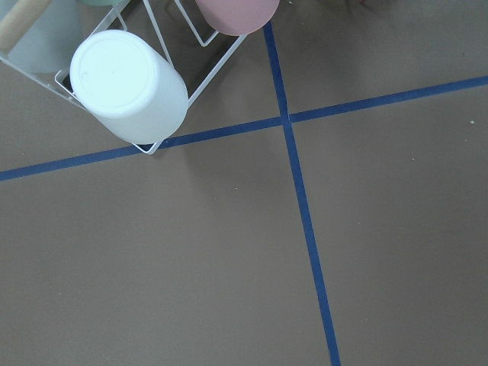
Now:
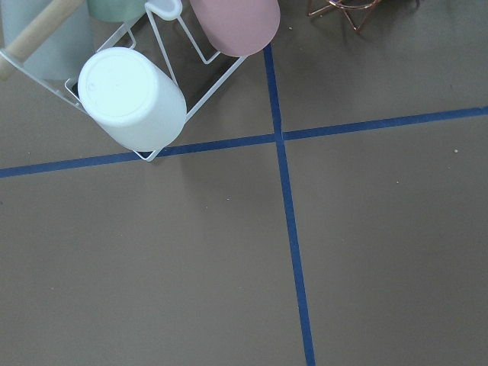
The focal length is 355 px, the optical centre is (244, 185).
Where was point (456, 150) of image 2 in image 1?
[472, 121]
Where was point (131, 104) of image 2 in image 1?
[130, 92]
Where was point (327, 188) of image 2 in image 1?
[340, 170]
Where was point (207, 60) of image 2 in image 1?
[204, 42]
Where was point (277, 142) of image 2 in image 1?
[285, 126]
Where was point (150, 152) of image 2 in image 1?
[151, 145]
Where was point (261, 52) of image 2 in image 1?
[262, 29]
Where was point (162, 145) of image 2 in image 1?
[163, 136]
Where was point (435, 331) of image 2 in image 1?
[460, 310]
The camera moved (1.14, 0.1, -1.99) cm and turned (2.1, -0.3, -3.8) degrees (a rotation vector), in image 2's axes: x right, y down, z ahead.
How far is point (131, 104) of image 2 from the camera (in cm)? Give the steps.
Match in image 1: (130, 92)
Lens distortion: small
Corrected for the turn = (130, 92) rotated by (-2.1, 0.3, 3.8) degrees = (139, 99)
Disparity in x = 139 - 131 = 8 px, too small to triangulate
Depth by eye ≈ 24.9 cm
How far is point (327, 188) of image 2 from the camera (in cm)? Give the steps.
Match in image 1: (340, 170)
Lens distortion: small
Corrected for the turn = (340, 170) rotated by (-2.1, 0.3, 3.8) degrees = (342, 189)
Disparity in x = 342 - 327 = 15 px
Pixels from centre = 342 - 244 = 98 px
Depth = (focal length * move right - pixels from centre * move ahead) / disparity = (355 * 1.14 - 98 * (-1.99)) / 15 = (404.7 - (-195.02)) / 15 = 599.72 / 15 = 40.0 cm
